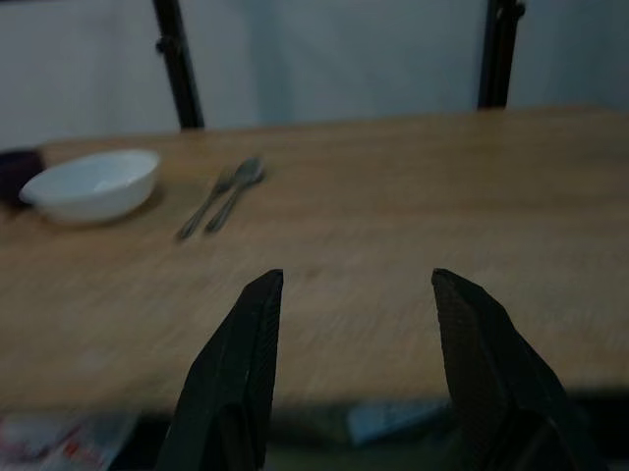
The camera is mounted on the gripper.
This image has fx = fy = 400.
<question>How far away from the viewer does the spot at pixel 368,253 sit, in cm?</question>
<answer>35.1 centimetres or so.</answer>
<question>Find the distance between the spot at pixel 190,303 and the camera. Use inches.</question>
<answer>The depth is 12.4 inches.</answer>
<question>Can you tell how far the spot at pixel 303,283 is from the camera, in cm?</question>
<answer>Somewhere near 32.2 centimetres.</answer>
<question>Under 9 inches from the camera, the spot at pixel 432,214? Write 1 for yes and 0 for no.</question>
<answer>0</answer>
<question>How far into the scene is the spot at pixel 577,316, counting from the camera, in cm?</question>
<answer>Maybe 26.3 centimetres.</answer>
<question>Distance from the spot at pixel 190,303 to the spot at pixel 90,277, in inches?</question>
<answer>About 4.6 inches.</answer>
